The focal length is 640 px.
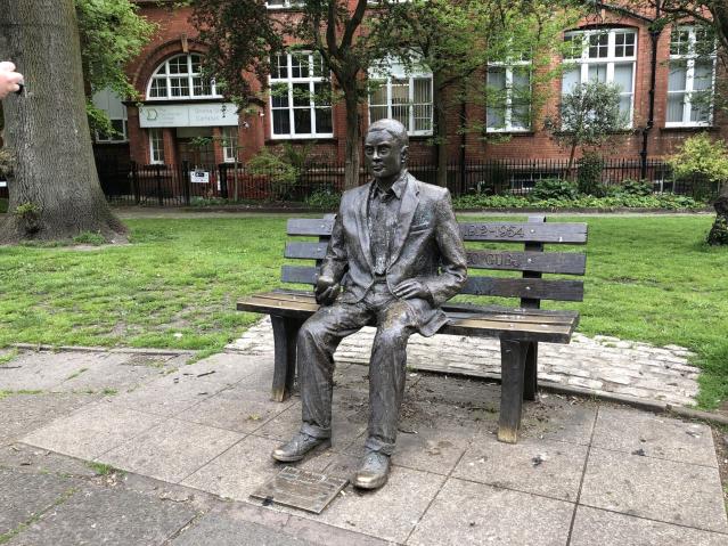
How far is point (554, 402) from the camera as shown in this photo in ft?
13.7

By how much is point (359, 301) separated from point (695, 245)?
8.84 metres

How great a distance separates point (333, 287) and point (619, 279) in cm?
561

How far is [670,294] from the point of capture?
23.7ft

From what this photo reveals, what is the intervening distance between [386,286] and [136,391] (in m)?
2.04

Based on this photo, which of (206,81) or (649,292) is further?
(206,81)

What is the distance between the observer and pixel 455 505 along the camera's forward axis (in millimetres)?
2910

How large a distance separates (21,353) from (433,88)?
1763 cm

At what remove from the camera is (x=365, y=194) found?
3.94 m

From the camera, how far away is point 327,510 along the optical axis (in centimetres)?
289

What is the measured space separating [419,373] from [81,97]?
389 inches

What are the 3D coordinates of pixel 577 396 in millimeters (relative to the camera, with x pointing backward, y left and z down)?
(-4268, -1427, 824)

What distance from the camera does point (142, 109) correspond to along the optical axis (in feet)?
83.0

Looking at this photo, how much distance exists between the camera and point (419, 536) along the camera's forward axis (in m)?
2.68

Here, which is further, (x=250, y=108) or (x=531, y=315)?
(x=250, y=108)

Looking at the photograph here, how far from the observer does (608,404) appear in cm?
414

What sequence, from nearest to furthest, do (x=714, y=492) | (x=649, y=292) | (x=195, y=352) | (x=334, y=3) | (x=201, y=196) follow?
(x=714, y=492)
(x=195, y=352)
(x=649, y=292)
(x=334, y=3)
(x=201, y=196)

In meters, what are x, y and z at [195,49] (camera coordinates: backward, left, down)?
(-24.74, 6.54, -8.67)

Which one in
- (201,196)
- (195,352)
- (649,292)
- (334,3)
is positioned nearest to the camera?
(195,352)

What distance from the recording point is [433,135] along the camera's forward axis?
22.4 metres

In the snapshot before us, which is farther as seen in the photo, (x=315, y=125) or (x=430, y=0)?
(x=315, y=125)

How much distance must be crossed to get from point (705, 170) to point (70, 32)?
16327 mm

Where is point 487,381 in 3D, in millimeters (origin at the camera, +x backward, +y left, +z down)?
(-4601, -888, 782)
